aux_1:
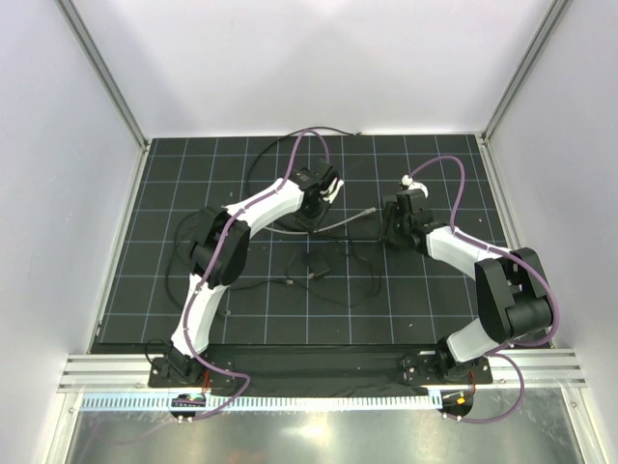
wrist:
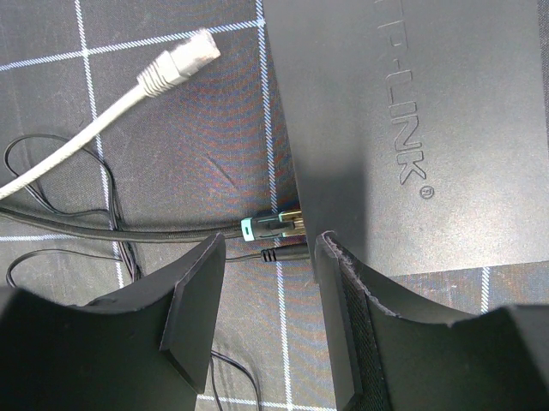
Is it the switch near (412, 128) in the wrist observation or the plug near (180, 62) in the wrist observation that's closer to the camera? the switch
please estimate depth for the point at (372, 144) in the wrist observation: 141 mm
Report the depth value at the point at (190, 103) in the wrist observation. 182 mm
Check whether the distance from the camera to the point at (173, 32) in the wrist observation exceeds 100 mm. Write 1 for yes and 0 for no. 1
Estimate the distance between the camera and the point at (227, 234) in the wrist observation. 183 mm
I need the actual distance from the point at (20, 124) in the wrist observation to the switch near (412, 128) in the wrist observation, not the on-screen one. 228 mm
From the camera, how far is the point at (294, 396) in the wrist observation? 199 mm
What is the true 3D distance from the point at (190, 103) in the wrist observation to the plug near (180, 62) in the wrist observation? 23 mm
